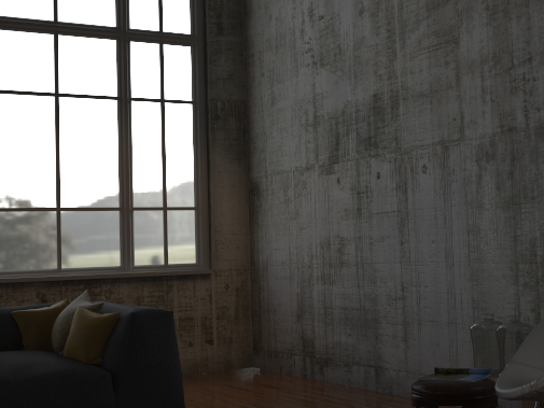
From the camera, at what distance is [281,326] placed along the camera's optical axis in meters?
8.92

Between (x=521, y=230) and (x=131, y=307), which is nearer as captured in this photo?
(x=131, y=307)

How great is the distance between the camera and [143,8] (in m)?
9.21

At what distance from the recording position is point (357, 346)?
7774 mm

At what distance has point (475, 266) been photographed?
6.45 meters

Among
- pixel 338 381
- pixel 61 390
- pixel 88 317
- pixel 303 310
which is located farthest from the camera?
pixel 303 310

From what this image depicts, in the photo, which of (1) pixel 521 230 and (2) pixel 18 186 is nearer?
(1) pixel 521 230

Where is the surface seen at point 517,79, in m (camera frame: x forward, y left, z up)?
(6.07, -1.59, 0.81)

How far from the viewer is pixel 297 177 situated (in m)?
8.64

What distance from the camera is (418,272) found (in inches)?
277

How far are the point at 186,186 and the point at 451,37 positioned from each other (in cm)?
352

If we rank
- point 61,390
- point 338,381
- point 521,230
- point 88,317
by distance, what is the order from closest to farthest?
point 61,390 < point 88,317 < point 521,230 < point 338,381

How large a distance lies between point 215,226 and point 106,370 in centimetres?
406

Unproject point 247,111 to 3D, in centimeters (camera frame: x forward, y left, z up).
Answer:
(955, 24, 92)

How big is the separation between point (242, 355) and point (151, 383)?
162 inches

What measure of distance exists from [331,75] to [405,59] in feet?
3.57

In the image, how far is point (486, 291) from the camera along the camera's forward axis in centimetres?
635

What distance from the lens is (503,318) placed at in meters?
6.20

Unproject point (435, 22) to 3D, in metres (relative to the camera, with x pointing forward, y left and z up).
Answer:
(6.83, -1.19, 1.32)

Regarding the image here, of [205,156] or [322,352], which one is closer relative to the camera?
[322,352]

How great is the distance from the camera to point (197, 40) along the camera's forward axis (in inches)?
370

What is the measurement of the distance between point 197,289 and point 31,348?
3434 mm

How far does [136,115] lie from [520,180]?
425cm
